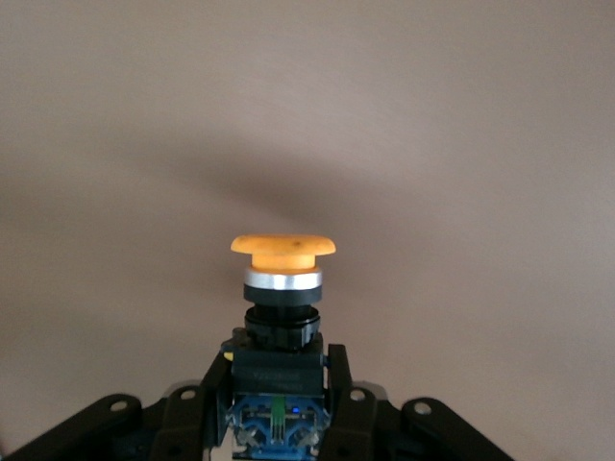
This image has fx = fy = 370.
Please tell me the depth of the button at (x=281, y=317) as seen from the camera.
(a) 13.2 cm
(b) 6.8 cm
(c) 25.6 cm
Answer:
a
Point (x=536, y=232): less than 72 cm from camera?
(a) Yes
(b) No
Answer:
a
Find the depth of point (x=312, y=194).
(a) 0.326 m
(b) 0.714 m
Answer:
a
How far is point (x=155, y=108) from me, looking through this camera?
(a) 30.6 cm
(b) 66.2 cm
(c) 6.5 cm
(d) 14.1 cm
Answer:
a
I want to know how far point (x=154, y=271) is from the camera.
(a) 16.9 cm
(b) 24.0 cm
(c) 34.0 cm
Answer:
c
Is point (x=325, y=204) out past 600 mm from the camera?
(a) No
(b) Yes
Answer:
a
